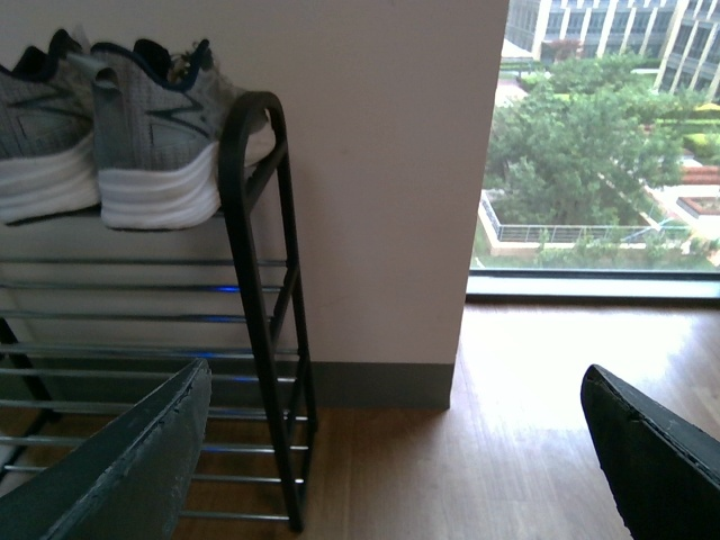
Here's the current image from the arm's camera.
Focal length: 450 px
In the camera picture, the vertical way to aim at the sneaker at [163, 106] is up.
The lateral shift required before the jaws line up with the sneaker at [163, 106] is 14 centimeters to the left.
